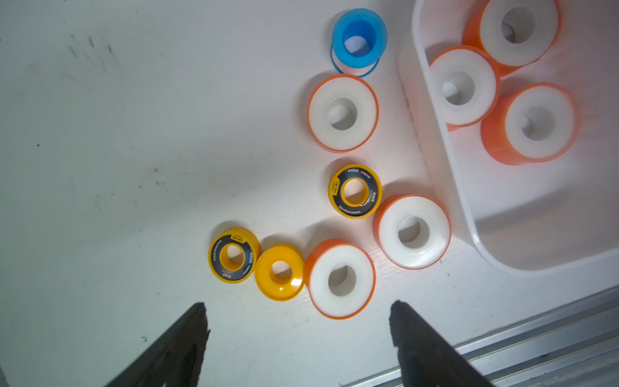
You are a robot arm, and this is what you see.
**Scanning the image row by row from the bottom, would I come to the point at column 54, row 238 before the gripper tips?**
No.

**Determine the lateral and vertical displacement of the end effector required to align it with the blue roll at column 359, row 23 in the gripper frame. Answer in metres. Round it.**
The sideways and vertical offset from the gripper's axis to the blue roll at column 359, row 23 is 0.05 metres right and 0.13 metres up.

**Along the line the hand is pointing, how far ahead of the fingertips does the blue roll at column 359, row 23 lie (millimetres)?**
Around 203 millimetres forward.

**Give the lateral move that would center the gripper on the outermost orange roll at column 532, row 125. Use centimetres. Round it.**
22 centimetres right to line up with the outermost orange roll at column 532, row 125.

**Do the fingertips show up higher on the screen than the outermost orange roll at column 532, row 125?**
No.

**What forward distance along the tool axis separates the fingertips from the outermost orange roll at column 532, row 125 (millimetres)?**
The outermost orange roll at column 532, row 125: 156 millimetres.

